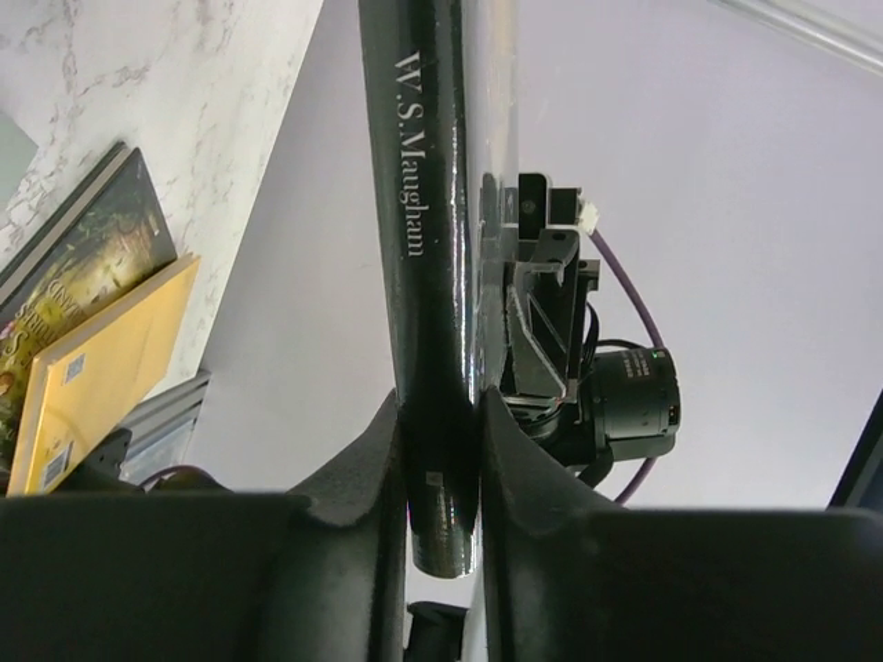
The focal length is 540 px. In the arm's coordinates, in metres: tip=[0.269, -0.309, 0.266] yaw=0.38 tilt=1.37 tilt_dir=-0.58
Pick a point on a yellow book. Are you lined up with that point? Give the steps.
Yellow book: pixel (90, 378)
Spot straight below the gripper: left of the picture
Error right in the picture ≈ -0.150 m, ignoring height (the point only appears right of the landing spot because of the viewpoint)
Error up in the picture ≈ -0.223 m
Picture right, in the arm's axes = (cos(yaw), sin(yaw)) = (cos(0.38), sin(0.38)) = (0.929, 0.371)
Picture up, in the arm's axes = (-sin(yaw), cos(yaw)) = (-0.371, 0.929)
Move = error right × picture right + error up × picture up = -0.150 × (0.929, 0.371) + (-0.223) × (-0.371, 0.929) = (-0.057, -0.263) m
New position = tip + move = (0.269, -0.309) + (-0.057, -0.263) = (0.212, -0.572) m
Length of the move = √((-0.057)² + (-0.263)²) = 0.269 m
Lined up (within 0.02 m)? 0.269 ≥ 0.02, so no
